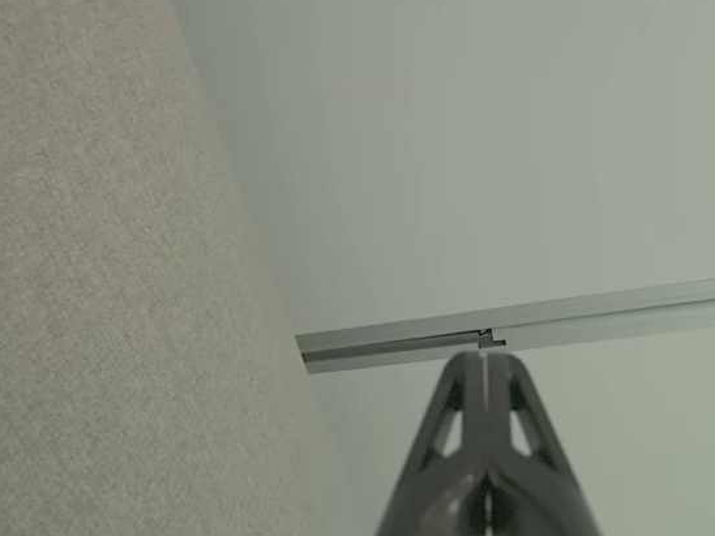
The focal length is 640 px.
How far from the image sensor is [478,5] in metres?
0.611

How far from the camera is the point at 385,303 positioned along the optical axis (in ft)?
2.515

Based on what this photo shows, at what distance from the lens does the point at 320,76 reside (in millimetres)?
662

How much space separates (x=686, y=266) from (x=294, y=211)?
1.470 feet

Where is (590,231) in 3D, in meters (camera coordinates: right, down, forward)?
(0.260, -0.043, 0.691)

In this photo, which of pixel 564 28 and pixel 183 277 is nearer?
pixel 183 277

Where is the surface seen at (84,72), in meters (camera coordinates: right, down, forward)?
(-0.105, -0.077, 0.288)

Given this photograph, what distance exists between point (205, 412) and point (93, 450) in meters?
0.080

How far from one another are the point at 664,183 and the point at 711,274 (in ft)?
0.440

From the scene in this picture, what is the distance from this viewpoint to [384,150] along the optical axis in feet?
2.250

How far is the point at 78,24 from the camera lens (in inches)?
11.60

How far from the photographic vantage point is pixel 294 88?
26.38 inches

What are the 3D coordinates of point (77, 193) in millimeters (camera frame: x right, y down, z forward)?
(-100, -27, 265)

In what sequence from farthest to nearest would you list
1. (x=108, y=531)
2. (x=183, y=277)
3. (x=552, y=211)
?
(x=552, y=211) > (x=183, y=277) > (x=108, y=531)

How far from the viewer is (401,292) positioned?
2.485 ft

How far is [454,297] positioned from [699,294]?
295 mm

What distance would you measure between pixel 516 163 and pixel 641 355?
30.3 cm

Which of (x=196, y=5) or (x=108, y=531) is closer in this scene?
(x=108, y=531)

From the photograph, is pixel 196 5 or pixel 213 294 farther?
pixel 196 5

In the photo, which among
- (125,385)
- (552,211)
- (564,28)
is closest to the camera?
(125,385)

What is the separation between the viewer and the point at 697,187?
0.648 m

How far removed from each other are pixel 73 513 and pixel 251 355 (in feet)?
0.550

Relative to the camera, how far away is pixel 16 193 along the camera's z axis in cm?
23.5
